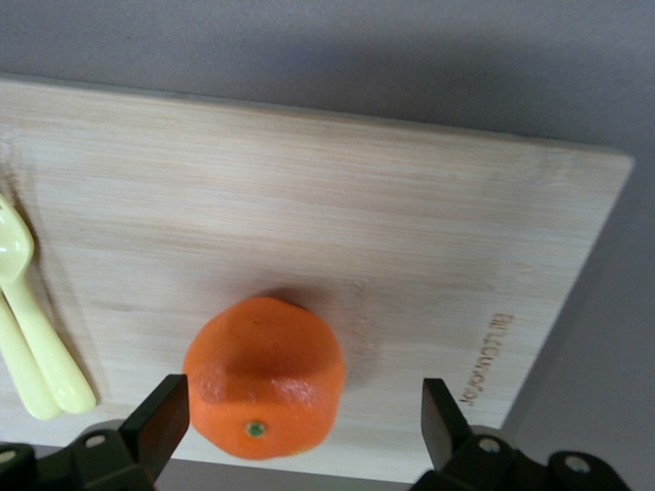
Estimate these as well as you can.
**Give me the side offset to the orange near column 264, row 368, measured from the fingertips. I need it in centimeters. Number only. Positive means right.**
-1.6

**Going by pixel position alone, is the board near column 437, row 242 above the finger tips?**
yes

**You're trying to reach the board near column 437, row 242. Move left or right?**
right

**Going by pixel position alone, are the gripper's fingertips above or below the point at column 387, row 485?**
above

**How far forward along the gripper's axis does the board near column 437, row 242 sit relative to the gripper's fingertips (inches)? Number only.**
0.9

